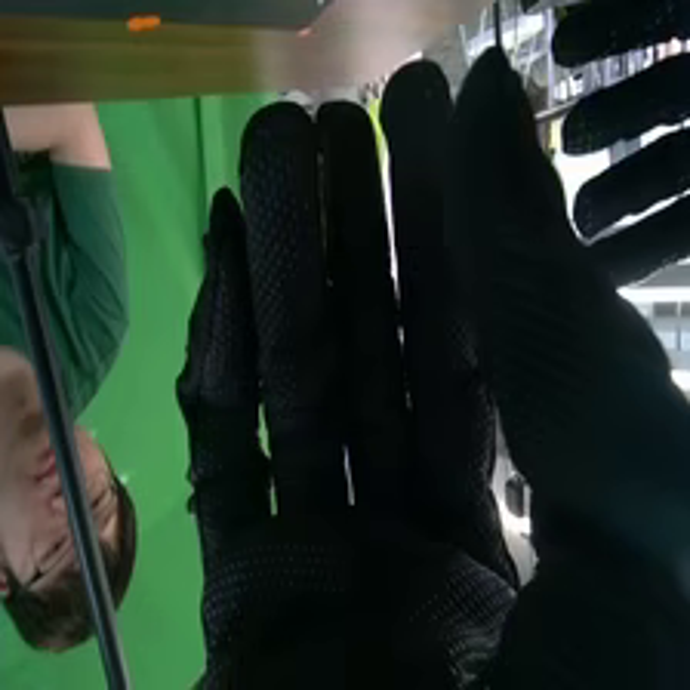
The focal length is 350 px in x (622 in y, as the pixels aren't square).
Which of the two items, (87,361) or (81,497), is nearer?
(81,497)

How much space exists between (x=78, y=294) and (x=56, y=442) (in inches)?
20.21

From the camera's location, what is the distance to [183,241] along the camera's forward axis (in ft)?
4.002

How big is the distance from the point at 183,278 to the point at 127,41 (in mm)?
1021

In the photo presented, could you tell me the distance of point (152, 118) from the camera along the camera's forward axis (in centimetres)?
113.3

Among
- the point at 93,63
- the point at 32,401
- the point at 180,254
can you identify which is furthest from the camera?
the point at 180,254

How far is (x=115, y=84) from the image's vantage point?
0.348 meters

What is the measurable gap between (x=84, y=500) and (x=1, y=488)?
1.472 ft

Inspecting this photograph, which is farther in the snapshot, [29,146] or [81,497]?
[29,146]

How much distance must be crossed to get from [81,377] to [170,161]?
549 mm

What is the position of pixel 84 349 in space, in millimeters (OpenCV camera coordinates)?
(-588, 8, 769)

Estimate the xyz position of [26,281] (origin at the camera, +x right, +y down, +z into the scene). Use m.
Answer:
(-0.314, -0.033, 0.336)

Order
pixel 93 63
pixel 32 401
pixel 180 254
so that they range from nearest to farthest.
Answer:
1. pixel 93 63
2. pixel 32 401
3. pixel 180 254

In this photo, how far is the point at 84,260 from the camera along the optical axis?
2.482ft

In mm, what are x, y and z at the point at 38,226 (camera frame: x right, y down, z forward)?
(-311, -66, 346)

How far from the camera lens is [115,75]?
33.3cm

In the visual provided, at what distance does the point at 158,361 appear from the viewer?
1196 mm

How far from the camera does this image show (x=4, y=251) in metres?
0.326

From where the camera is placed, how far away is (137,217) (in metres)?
1.123

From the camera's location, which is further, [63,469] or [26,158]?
[26,158]

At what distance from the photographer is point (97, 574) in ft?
1.222

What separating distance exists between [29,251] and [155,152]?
92.4 cm

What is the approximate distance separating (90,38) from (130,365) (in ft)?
3.368
